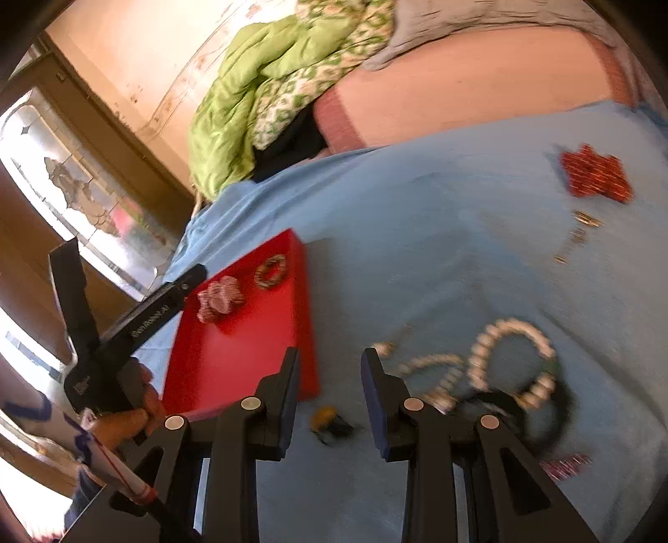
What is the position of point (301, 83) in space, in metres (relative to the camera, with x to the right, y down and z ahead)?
(-0.063, -0.463, 0.440)

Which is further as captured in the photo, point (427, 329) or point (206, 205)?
point (206, 205)

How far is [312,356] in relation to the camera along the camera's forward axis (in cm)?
23.6

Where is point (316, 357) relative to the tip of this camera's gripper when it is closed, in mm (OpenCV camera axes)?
(-14, 31, 113)

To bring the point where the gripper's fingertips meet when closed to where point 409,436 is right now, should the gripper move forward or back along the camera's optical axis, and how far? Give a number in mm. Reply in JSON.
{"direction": "back", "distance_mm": 65}

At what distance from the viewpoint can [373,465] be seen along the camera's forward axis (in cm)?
15.1

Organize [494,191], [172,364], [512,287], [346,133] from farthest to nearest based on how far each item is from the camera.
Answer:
[346,133], [172,364], [494,191], [512,287]

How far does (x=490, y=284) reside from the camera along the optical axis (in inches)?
7.33

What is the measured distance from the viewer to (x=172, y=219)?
104.1cm

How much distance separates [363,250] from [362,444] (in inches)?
8.30

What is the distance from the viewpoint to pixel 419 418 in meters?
0.068

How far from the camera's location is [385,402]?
7.9 centimetres

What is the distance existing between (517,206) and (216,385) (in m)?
0.410

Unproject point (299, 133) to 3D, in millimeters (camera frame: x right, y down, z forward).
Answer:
(-77, -403, 578)

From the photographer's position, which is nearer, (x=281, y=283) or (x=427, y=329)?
(x=427, y=329)

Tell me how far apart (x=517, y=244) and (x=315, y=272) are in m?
0.233

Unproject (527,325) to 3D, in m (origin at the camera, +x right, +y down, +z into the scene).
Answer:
(0.144, 0.027, 0.146)

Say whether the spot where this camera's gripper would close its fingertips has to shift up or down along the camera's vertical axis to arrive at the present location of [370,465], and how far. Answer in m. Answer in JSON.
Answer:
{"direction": "down", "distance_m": 0.091}

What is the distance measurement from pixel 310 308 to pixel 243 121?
60.5 centimetres

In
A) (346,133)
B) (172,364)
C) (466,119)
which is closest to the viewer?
(172,364)

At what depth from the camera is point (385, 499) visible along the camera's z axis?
128mm

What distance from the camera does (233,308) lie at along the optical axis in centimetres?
36.1

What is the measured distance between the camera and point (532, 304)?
0.504 feet

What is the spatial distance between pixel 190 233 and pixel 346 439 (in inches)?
31.97

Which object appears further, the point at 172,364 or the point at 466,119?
the point at 466,119

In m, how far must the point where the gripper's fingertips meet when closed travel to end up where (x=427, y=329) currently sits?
0.105

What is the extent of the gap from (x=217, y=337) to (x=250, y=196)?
0.361 meters
